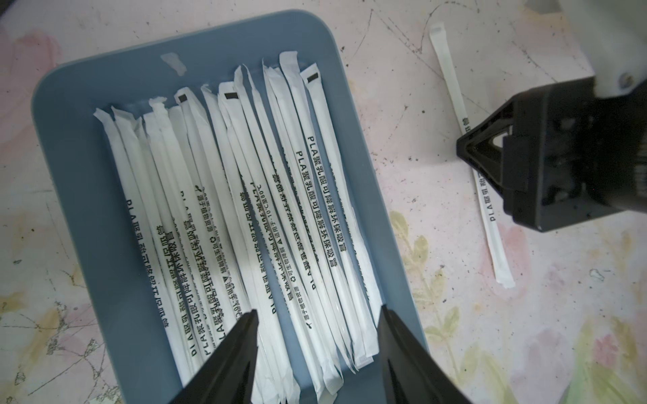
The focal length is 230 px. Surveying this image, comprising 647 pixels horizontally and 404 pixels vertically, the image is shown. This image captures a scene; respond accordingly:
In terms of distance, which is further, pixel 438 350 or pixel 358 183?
pixel 438 350

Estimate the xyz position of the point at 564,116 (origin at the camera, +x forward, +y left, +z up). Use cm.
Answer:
(11.0, -11.9, 3.7)

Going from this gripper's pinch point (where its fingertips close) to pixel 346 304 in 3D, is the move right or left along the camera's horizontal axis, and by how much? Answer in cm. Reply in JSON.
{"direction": "right", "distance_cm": 2.1}

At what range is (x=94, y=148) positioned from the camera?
0.157 meters

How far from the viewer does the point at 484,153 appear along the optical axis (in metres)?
0.173

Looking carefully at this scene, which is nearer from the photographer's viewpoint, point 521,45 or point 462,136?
point 462,136

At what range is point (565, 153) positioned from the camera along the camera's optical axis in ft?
0.369

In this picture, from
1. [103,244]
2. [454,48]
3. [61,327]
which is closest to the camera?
[103,244]

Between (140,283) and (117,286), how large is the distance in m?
0.017

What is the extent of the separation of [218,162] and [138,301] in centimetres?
10.5

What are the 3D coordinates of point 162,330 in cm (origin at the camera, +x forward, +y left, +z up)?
(16.8, 11.7, -9.2)

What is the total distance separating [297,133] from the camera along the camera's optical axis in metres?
0.181

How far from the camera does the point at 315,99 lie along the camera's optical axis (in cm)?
18.3

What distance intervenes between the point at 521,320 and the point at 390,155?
18.8 cm

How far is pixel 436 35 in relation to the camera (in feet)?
0.671

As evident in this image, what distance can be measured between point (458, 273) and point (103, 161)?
0.293 m

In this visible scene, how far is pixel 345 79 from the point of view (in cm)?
15.3

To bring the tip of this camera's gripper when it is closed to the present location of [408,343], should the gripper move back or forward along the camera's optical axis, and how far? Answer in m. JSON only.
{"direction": "back", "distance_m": 0.020}

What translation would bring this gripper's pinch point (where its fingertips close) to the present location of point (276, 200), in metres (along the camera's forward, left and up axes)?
(0.081, 0.034, 0.049)

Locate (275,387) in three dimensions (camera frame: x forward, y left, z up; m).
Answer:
(0.174, 0.034, -0.136)

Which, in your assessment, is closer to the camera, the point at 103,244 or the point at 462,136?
the point at 103,244

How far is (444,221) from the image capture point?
0.201 meters

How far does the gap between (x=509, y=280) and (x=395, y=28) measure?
0.779ft

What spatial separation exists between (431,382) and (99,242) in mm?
189

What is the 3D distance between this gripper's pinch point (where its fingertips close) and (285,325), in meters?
0.098

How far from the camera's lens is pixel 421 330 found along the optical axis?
0.506 ft

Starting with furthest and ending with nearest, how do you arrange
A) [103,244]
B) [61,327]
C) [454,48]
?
[454,48] → [61,327] → [103,244]
